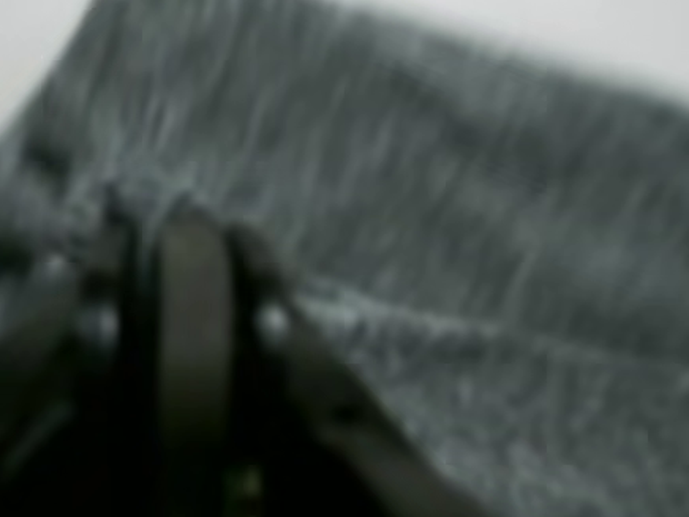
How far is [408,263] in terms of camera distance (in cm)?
17.3

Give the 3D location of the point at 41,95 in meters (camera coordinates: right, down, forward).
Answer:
(-0.059, -0.032, 0.161)

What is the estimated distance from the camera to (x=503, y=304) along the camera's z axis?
6.90 inches

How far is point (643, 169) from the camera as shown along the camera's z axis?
19.2 centimetres

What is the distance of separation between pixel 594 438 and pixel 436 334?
3.5 cm

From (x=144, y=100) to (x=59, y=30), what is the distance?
2.2 centimetres

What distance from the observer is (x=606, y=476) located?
167 millimetres

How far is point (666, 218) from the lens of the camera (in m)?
0.192

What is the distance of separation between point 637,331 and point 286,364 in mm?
106

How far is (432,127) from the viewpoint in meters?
0.181

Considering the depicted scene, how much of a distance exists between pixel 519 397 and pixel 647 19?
8.7cm

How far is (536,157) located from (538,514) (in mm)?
71

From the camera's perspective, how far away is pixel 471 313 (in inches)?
6.77

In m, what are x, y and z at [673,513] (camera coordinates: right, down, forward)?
(0.058, 0.047, 0.168)

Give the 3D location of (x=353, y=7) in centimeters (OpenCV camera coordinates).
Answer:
(0.0, -5.0, 18.1)

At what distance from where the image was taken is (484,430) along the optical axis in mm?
163

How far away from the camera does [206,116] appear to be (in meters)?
0.170

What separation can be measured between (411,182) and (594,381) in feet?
0.168
